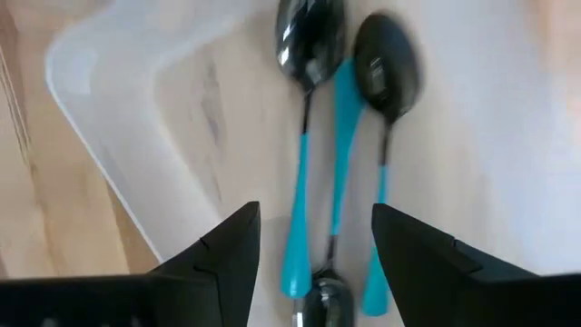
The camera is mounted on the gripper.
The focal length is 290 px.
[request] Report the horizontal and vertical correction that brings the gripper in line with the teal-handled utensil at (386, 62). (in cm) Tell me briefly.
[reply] That's 4cm right and 5cm up.
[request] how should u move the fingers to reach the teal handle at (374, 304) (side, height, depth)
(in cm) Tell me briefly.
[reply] The teal handle at (374, 304) is 4cm right, 11cm down and 6cm forward.
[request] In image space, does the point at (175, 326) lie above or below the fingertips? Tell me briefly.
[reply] The point at (175, 326) appears below the fingertips in the photo.
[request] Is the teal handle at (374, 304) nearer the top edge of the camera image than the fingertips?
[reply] No.
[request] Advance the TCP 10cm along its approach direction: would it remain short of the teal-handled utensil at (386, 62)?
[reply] no
